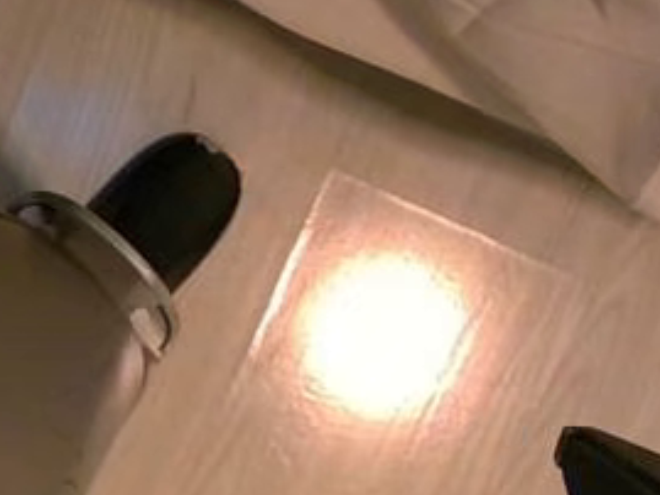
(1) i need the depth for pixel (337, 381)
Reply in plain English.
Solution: From the lens, pixel (337, 381) is about 0.641 meters away.
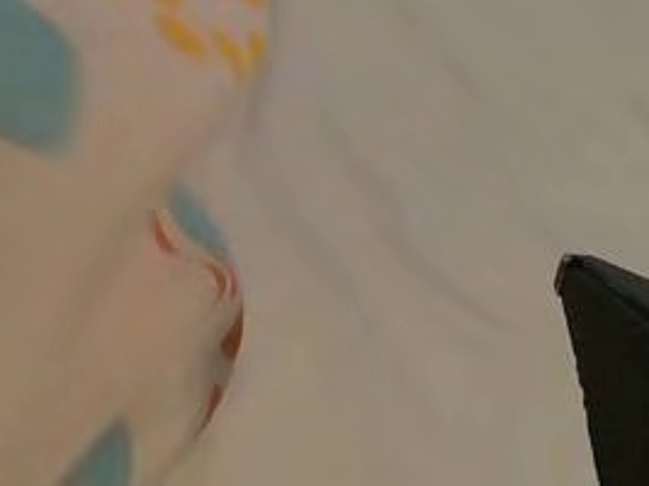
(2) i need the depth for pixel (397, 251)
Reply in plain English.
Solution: From the lens, pixel (397, 251) is about 0.350 meters away.
